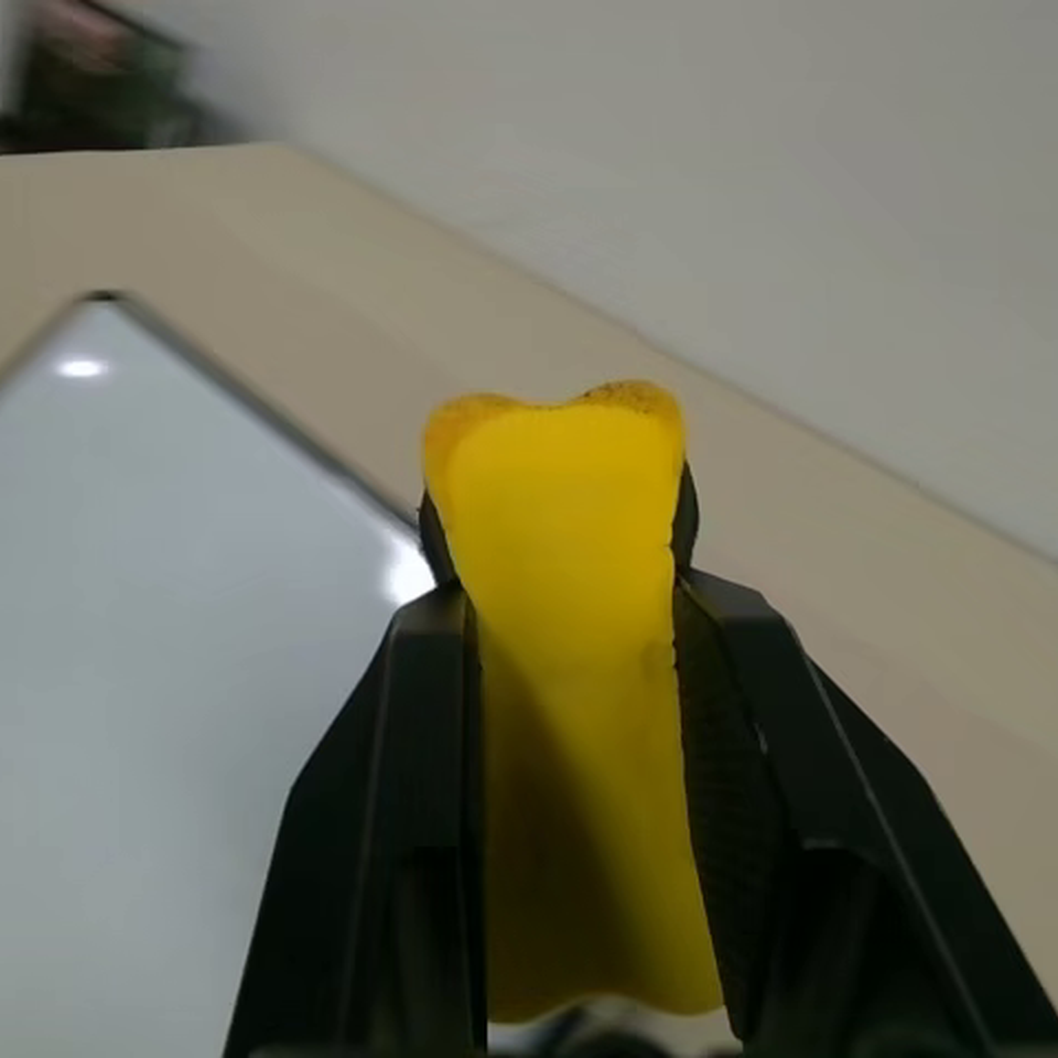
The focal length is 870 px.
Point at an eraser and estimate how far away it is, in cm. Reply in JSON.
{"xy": [574, 664], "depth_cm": 8.9}
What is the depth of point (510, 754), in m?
0.088
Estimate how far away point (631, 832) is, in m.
0.086
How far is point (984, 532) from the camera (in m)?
0.531
